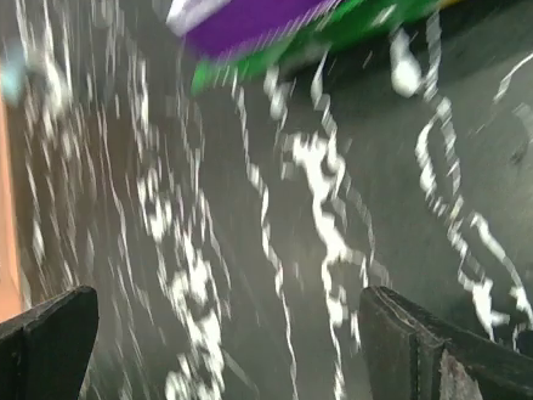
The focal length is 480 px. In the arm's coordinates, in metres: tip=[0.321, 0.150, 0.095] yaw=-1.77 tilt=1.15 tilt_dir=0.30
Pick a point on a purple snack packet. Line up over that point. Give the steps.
Purple snack packet: at (258, 4)
Going straight down, the gripper lands at: (366, 286)
Gap right in the picture ≈ -0.002 m
Gap up in the picture ≈ 0.100 m
Picture right, in the arm's axes = (cos(yaw), sin(yaw)) = (cos(-1.77), sin(-1.77)) = (-0.198, -0.980)
Picture up, in the arm's axes = (-sin(yaw), cos(yaw)) = (0.980, -0.198)
Move = gap right * picture right + gap up * picture up = -0.002 * (-0.198, -0.980) + 0.100 * (0.980, -0.198) = (0.098, -0.018) m
Target = tip + move = (0.321, 0.150) + (0.098, -0.018) = (0.419, 0.132) m
Distance to move = sqrt(0.098^2 + (-0.018)^2) = 0.100 m
Lined up before the move (within 0.02 m)? 0.100 >= 0.02, so no
